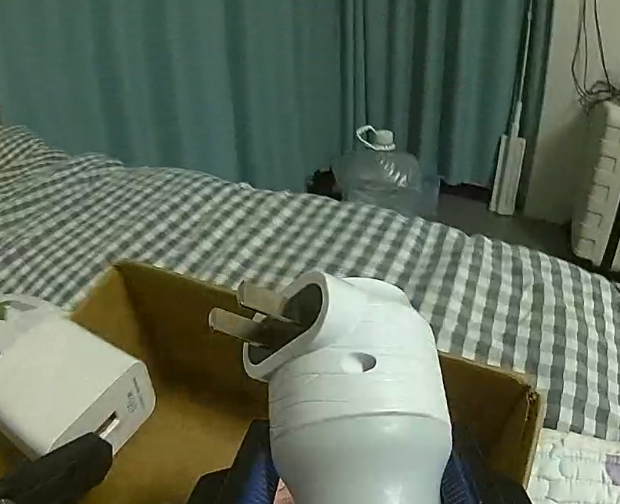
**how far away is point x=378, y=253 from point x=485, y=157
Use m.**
Approximately 1.860 meters.

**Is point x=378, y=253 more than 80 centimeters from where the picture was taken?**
No.

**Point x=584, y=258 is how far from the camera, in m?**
Approximately 1.645 meters.

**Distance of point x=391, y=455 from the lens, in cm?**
Approximately 8.8 centimeters.

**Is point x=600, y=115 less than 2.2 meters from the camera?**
Yes.

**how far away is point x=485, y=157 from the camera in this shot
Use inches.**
Approximately 80.9 inches.

